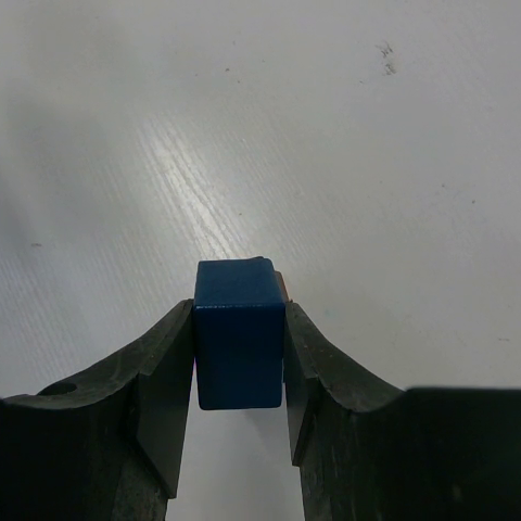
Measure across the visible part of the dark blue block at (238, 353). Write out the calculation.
True span ≈ 5.4 cm
Endpoints: (238, 261), (238, 408)
Apparent span = 408 − 261 = 147 px
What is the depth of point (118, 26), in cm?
31.6
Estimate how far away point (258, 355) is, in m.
0.140
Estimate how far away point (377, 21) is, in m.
0.311
